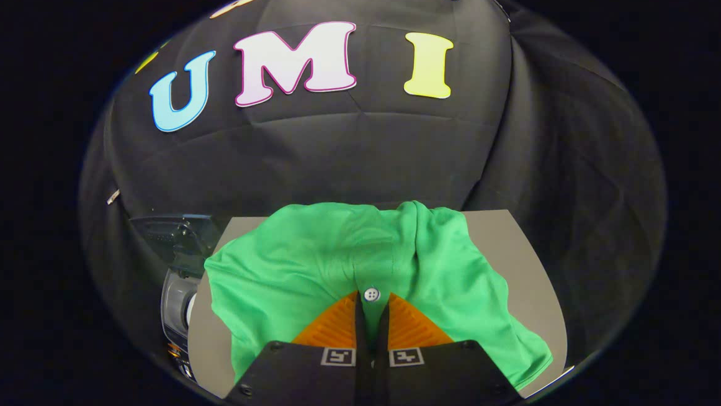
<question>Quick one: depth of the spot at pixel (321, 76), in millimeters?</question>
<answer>It's 466 millimeters away.</answer>
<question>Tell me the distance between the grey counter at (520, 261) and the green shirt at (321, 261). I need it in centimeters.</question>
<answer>I get 22.1 centimeters.</answer>
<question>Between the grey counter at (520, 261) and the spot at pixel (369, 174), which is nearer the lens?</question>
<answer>Going with the grey counter at (520, 261).</answer>
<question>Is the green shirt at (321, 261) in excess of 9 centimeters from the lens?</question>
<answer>yep</answer>
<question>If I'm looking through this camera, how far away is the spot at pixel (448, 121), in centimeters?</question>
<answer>Around 58.0 centimeters.</answer>
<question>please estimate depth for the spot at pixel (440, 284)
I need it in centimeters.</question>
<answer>I'd say 13.6 centimeters.</answer>
